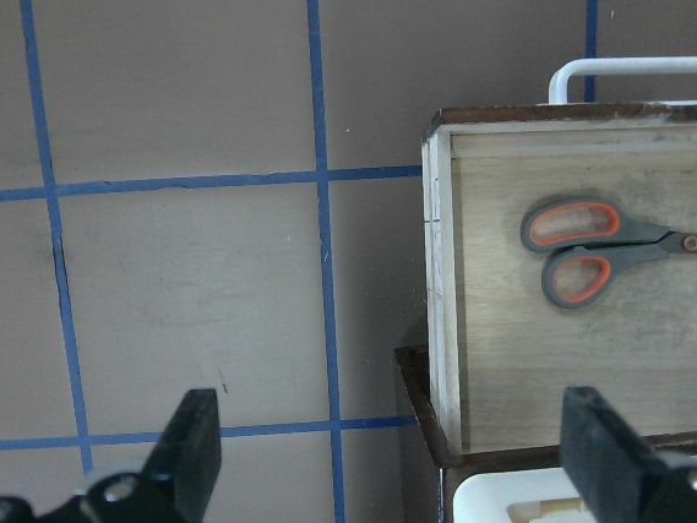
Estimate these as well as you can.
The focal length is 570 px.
Prompt: In this picture, how far from the camera is point (275, 500)? Measure in inches.
Response: 22.0 inches

Prompt: How far from point (268, 176) is point (659, 47)? Measure in inches.
Response: 14.2 inches

Prompt: Depth of point (659, 47) from the viewer? Measure in inches.
Response: 19.6 inches

Prompt: How far is point (500, 385) from me, looking through this camera? Measure in inches.
Response: 16.2 inches

Prompt: How far from the camera would you say point (116, 325) is? Measure in inches.
Response: 20.6 inches

Prompt: what's the real distance point (184, 30) to point (275, 500)
Measure in inches.
Response: 17.3 inches

